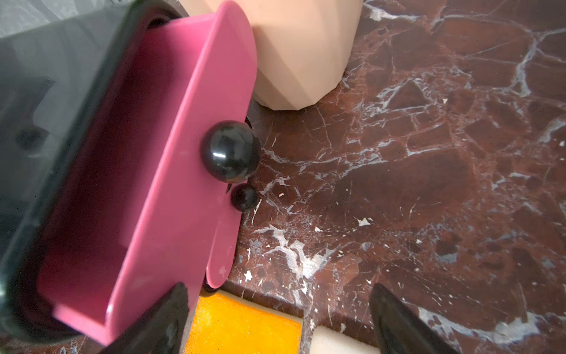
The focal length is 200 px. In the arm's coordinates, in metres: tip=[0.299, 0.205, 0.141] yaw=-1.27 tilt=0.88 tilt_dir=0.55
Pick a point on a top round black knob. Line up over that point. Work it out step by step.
Top round black knob: at (230, 149)
Where the gripper would land: (313, 276)
Offset right in the picture ≈ -0.016 m
Offset up in the picture ≈ 0.059 m
Picture right, in the arm's axes = (cos(yaw), sin(yaw)) = (cos(-1.27), sin(-1.27)) = (0.296, -0.955)
Picture up, in the arm's axes = (-sin(yaw), cos(yaw)) = (0.955, 0.296)
Move = offset right × picture right + offset up × picture up = -0.016 × (0.296, -0.955) + 0.059 × (0.955, 0.296) = (0.052, 0.033) m
New position = tip + move = (0.299, 0.205) + (0.052, 0.033) = (0.351, 0.238) m
Distance to move = √(0.052² + 0.033²) = 0.062 m
Lined up already (within 0.02 m)? 0.062 ≥ 0.02, so no
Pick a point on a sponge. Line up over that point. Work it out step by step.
Sponge: at (234, 326)
Where the gripper would land: (313, 276)
Offset right in the picture ≈ -0.078 m
Offset up in the picture ≈ -0.044 m
Picture right, in the arm's axes = (cos(yaw), sin(yaw)) = (cos(-1.27), sin(-1.27)) = (0.296, -0.955)
Picture up, in the arm's axes = (-sin(yaw), cos(yaw)) = (0.955, 0.296)
Move = offset right × picture right + offset up × picture up = -0.078 × (0.296, -0.955) + (-0.044) × (0.955, 0.296) = (-0.065, 0.061) m
New position = tip + move = (0.299, 0.205) + (-0.065, 0.061) = (0.234, 0.266) m
Distance to move = √((-0.065)² + 0.061²) = 0.089 m
Lined up already (within 0.02 m)? 0.089 ≥ 0.02, so no
